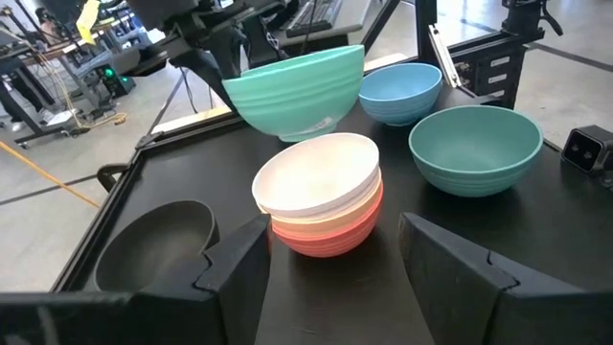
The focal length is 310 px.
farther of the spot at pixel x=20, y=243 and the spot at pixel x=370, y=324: the spot at pixel x=20, y=243
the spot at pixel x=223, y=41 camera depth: 30.2 cm
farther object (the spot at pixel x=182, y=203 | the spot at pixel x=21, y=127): the spot at pixel x=21, y=127
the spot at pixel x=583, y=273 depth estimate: 29.5 cm
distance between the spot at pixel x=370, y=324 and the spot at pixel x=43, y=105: 522.8 cm
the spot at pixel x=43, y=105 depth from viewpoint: 401.2 cm
